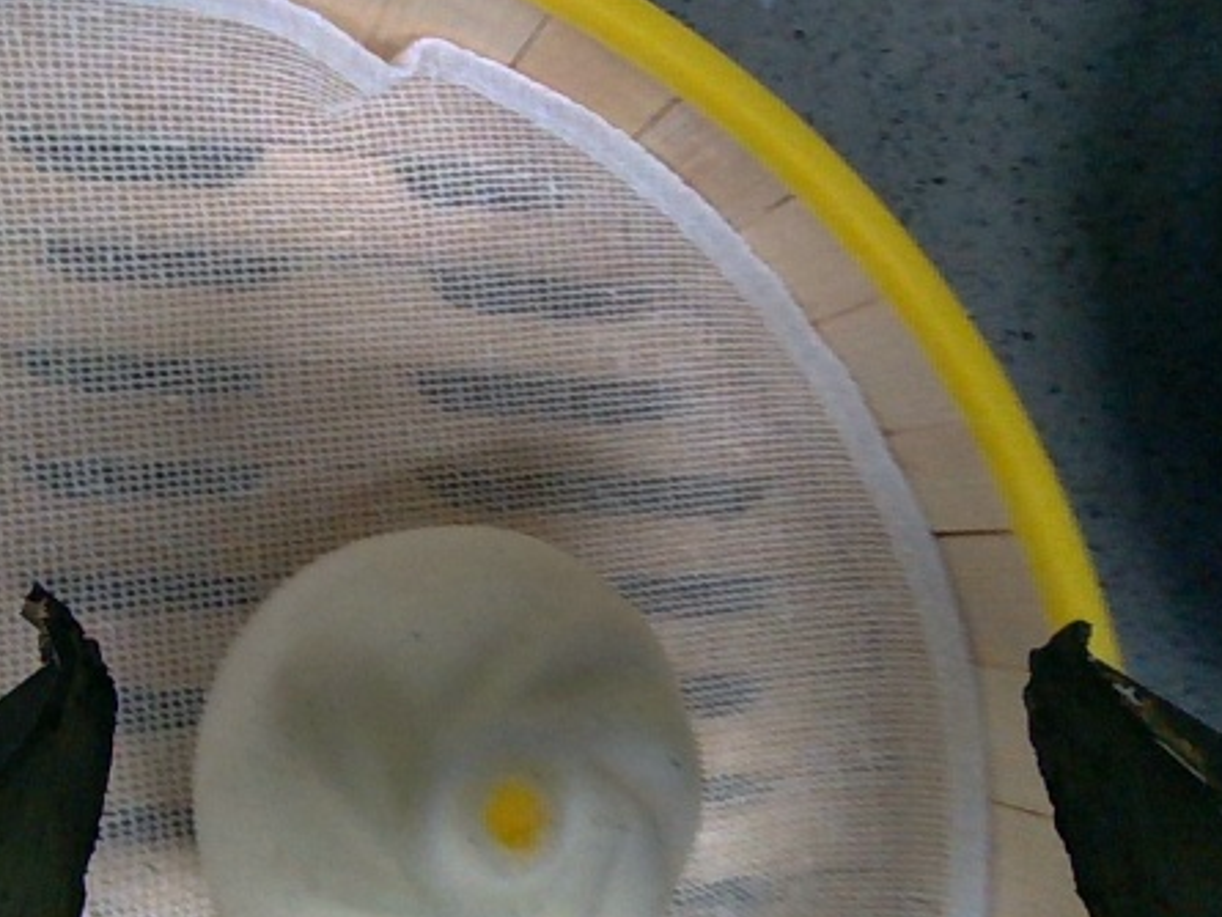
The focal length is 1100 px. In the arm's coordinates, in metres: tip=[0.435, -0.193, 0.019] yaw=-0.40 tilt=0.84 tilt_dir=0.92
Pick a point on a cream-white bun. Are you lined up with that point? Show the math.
Cream-white bun: pixel (440, 794)
Spot straight below the gripper: (545, 685)
Gap right in the image ~ -0.011 m
Gap up in the image ~ -0.010 m
Image right, in the arm's axes = (cos(yaw), sin(yaw)) = (cos(-0.40), sin(-0.40)) = (0.921, -0.389)
Image up, in the arm's axes = (-sin(yaw), cos(yaw)) = (0.389, 0.921)
Move = gap right * image right + gap up * image up = -0.011 * (0.921, -0.389) + (-0.010) * (0.389, 0.921) = (-0.014, -0.005) m
Goal = tip + move = (0.435, -0.193) + (-0.014, -0.005) = (0.421, -0.198) m
Distance to move = sqrt((-0.014)**2 + (-0.005)**2) = 0.015 m
Lined up (within 0.02 m)? 0.015 < 0.02, so yes
